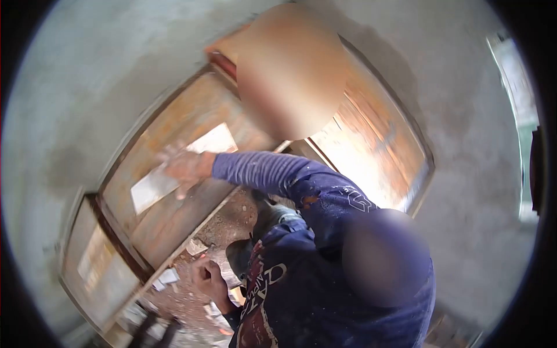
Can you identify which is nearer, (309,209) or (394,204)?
(309,209)

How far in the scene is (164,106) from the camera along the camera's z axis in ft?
1.943

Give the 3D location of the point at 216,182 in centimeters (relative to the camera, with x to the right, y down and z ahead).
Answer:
(-20.0, 4.2, 61.7)

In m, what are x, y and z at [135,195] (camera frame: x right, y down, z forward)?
(-0.540, 0.097, 0.546)

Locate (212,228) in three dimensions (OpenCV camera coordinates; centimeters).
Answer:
(-48.4, 46.8, 134.0)

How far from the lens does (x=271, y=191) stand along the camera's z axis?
34.1cm

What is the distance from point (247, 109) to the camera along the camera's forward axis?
63.2 cm

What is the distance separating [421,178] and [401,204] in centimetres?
18.8

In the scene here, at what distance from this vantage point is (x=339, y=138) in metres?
0.577

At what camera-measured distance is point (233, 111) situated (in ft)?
2.065

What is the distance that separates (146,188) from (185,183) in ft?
0.960

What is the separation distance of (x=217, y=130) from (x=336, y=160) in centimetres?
40.6

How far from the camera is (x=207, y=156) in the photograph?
0.383 m

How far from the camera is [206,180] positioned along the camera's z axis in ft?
2.024

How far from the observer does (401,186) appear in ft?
1.988

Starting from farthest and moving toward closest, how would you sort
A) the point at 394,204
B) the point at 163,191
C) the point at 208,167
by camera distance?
the point at 394,204, the point at 163,191, the point at 208,167

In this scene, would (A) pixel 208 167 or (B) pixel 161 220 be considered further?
(B) pixel 161 220

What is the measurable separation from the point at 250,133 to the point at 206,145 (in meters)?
0.174

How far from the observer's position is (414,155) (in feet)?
2.046

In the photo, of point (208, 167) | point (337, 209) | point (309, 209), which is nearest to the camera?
point (337, 209)

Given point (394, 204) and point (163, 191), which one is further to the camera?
point (394, 204)

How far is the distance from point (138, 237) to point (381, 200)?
3.322 ft

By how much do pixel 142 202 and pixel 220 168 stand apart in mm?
444
